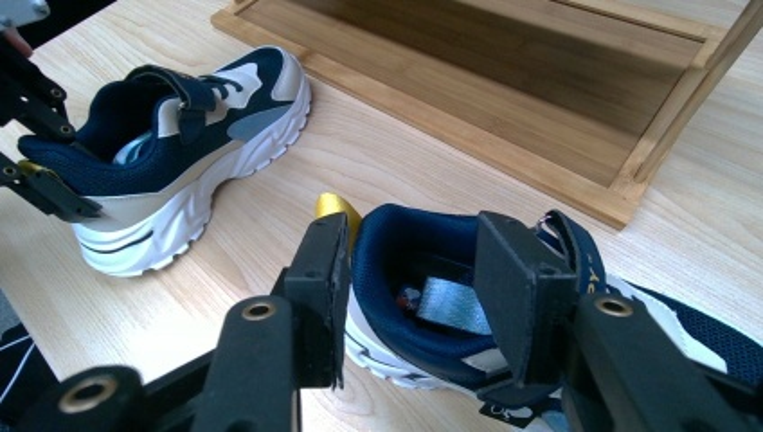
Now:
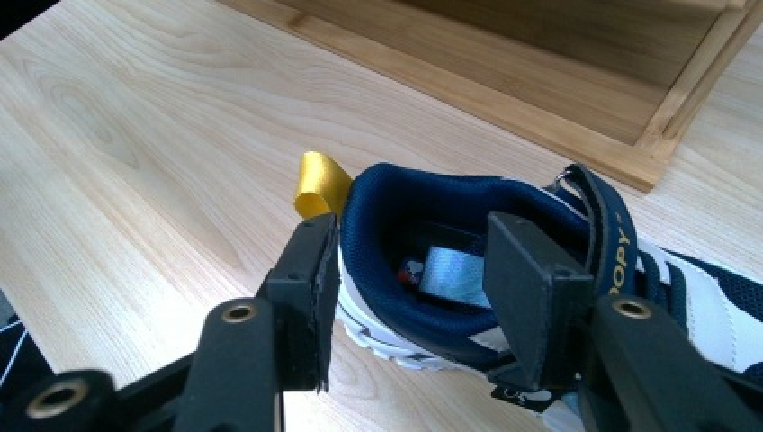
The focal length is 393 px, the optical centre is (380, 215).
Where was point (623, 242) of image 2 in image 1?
[593, 279]
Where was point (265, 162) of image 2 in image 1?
[271, 190]
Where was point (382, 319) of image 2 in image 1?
[383, 340]
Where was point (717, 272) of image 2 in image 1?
[676, 306]
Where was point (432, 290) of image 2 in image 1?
[428, 316]
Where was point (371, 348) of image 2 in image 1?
[369, 368]
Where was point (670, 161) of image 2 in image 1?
[640, 202]
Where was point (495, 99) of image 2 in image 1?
[486, 140]
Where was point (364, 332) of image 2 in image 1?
[364, 352]
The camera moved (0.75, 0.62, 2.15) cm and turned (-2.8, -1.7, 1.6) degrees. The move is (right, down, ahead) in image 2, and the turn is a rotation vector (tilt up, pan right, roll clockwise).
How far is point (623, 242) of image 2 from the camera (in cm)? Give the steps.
Same point in image 1: (593, 279)
Lens distortion: small
Corrected for the turn = (593, 279) rotated by (2.8, 1.7, -1.6) degrees = (608, 254)
Shift in x = 608 − 623 = -15 px
Pixels from centre = 608 − 380 = 228 px
Depth = (focal length × move right − pixels from centre × move ahead) / shift = (393 × 0.75 − 228 × 2.15) / (-15) = (294.75 − 490.2) / (-15) = -195.45 / (-15) = 13.0 cm
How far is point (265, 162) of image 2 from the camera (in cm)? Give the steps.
Same point in image 1: (271, 190)
Lens distortion: small
Corrected for the turn = (271, 190) rotated by (2.8, 1.7, -1.6) degrees = (282, 174)
Shift in x = 282 − 265 = 17 px
Pixels from centre = 282 − 380 = -98 px
Depth = (focal length × move right − pixels from centre × move ahead) / shift = (393 × 0.75 − (-98) × 2.15) / 17 = (294.75 − (-210.7)) / 17 = 505.45 / 17 = 29.7 cm
